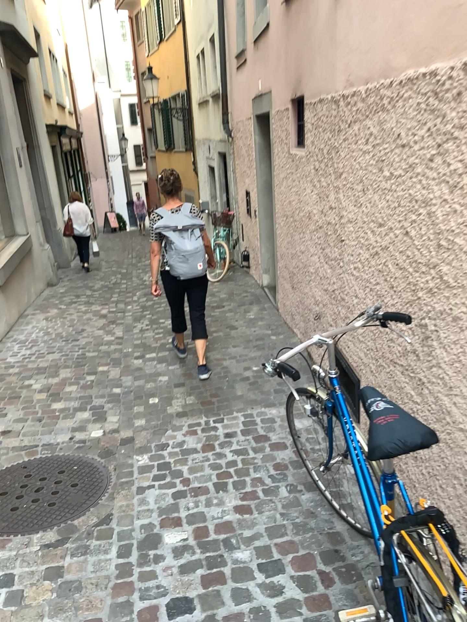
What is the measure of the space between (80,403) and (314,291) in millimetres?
1870

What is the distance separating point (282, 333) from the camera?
4945 millimetres

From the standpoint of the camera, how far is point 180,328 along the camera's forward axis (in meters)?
4.21

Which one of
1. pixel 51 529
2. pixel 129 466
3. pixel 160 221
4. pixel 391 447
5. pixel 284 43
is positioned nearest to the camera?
pixel 391 447

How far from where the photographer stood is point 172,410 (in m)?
3.55

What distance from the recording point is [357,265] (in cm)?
271

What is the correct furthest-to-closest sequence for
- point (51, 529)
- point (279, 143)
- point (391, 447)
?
1. point (279, 143)
2. point (51, 529)
3. point (391, 447)

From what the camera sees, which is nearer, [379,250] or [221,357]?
[379,250]

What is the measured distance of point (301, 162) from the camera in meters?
3.80

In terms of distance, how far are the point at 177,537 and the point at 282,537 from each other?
0.45 meters

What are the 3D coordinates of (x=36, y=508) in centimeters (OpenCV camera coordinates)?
(-95, 99, 251)

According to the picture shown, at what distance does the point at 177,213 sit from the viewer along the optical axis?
378 centimetres

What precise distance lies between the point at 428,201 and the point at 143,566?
1.77 metres

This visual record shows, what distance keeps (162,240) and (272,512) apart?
2109mm

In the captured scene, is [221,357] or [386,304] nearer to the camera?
[386,304]

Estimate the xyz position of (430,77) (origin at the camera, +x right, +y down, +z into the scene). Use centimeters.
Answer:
(65, -74, 170)

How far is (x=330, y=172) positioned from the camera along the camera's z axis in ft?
10.2

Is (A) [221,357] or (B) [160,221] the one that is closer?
(B) [160,221]

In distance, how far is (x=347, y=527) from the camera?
2.24 metres

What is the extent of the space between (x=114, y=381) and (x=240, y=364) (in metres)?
1.03

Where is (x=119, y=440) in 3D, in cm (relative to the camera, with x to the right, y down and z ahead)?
(-69, 83, 317)

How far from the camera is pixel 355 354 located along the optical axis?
115 inches

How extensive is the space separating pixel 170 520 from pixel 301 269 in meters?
2.30
